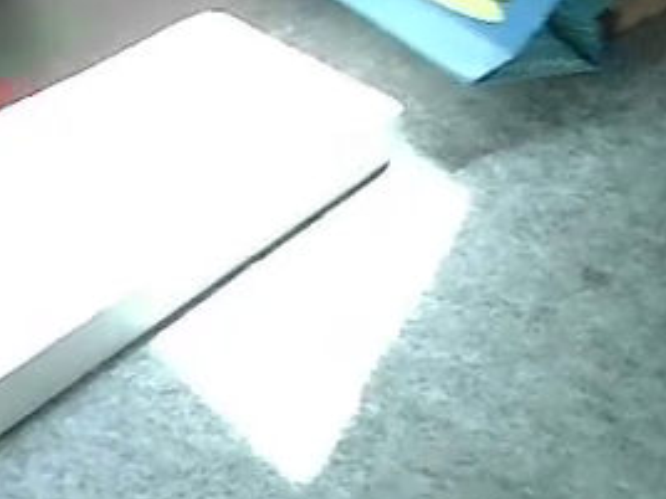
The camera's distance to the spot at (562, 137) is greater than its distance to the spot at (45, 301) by 8.3 centimetres.
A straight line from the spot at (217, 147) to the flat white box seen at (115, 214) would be 4.7 centimetres long.
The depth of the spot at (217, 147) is 40.3 centimetres.
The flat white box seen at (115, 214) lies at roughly 37.8 centimetres from the camera.
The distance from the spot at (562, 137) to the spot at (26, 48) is 93.4 centimetres.
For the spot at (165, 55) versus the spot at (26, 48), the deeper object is the spot at (26, 48).
